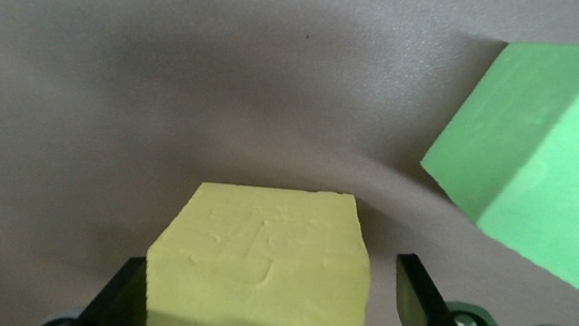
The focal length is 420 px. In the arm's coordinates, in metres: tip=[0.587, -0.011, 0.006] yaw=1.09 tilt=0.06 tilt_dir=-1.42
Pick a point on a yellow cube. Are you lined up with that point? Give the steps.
Yellow cube: pixel (262, 281)
Going straight down, the gripper lands at: (275, 261)
Gap right in the image ≈ 0.002 m
Gap up in the image ≈ 0.020 m (measured parallel to the ground, though from here the point appears below the landing spot)
Image right, in the arm's axes = (cos(yaw), sin(yaw)) = (cos(1.09), sin(1.09)) = (0.462, 0.887)
Image up, in the arm's axes = (-sin(yaw), cos(yaw)) = (-0.887, 0.462)
Move = gap right * image right + gap up * image up = 0.002 * (0.462, 0.887) + 0.020 * (-0.887, 0.462) = (-0.017, 0.011) m
Target = tip + move = (0.587, -0.011) + (-0.017, 0.011) = (0.570, 0.000) m
Length of the move = sqrt((-0.017)^2 + 0.011^2) = 0.02025 m
Lined up (within 0.02 m)? 0.02025 >= 0.02, so no
